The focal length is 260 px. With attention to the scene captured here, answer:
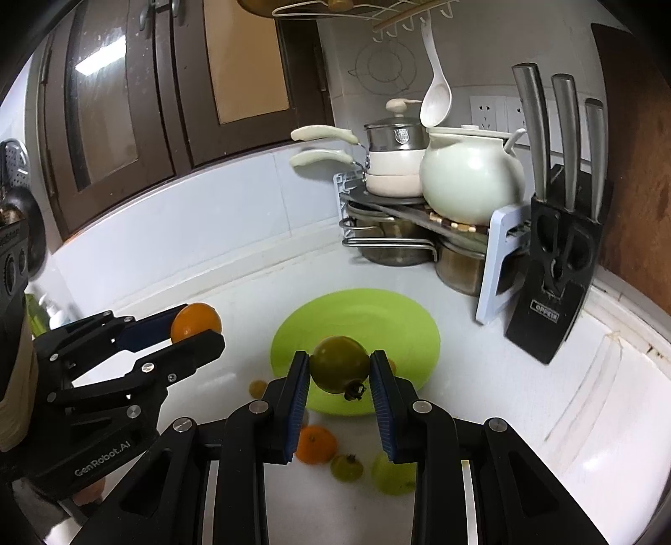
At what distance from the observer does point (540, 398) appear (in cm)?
21.4

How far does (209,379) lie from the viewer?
32.1 centimetres

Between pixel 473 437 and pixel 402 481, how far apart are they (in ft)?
0.463

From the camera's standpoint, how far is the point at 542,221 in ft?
0.633

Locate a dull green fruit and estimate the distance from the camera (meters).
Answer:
(339, 364), 0.110 meters

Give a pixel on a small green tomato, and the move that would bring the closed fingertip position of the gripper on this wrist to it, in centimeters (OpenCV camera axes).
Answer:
[346,466], offset (0.5, 12.1, 6.0)

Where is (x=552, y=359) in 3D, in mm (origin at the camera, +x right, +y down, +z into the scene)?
(269, 90, 237)

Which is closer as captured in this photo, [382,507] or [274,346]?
[382,507]

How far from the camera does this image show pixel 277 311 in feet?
1.426

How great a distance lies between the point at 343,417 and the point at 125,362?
43.4 centimetres

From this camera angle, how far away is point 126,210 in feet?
1.244

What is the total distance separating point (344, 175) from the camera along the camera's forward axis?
1.753ft

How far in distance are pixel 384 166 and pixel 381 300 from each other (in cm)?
23.6

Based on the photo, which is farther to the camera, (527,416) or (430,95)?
(430,95)

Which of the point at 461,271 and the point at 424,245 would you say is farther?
the point at 424,245

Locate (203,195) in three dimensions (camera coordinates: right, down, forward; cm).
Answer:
(-28.0, -19.1, 45.4)

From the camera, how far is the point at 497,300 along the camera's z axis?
0.327 metres

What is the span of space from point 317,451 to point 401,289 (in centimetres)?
30.8

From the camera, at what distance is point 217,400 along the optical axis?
0.289 meters
